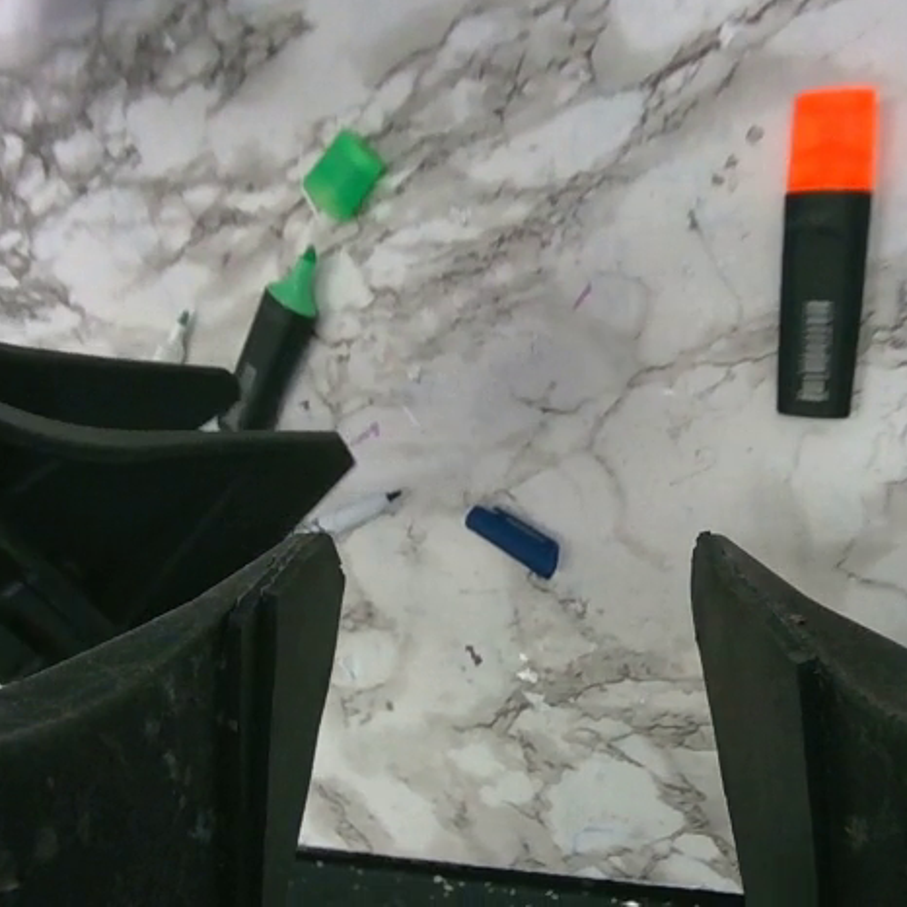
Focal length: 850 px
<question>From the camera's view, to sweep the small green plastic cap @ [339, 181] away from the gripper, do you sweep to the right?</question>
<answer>no</answer>
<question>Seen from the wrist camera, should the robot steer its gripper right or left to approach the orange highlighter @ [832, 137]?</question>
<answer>right</answer>
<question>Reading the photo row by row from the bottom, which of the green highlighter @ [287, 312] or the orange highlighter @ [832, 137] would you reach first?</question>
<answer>the green highlighter</answer>
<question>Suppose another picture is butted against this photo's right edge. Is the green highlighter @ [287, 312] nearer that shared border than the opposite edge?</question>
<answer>no</answer>
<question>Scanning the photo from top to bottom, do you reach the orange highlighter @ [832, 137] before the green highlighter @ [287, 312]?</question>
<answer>yes</answer>
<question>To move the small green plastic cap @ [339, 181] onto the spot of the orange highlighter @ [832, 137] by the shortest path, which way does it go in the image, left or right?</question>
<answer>right</answer>
